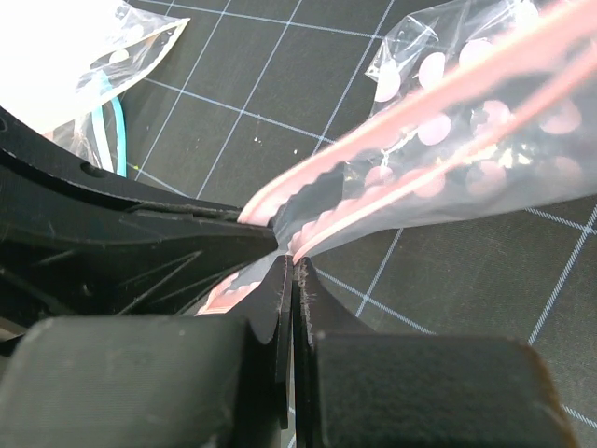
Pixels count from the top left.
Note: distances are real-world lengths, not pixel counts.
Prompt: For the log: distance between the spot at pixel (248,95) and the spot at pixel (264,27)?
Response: 3.3 in

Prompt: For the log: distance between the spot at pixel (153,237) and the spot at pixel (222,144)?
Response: 10.8 in

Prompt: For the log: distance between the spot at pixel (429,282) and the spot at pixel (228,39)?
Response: 13.8 in

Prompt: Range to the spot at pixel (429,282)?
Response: 10.6 in

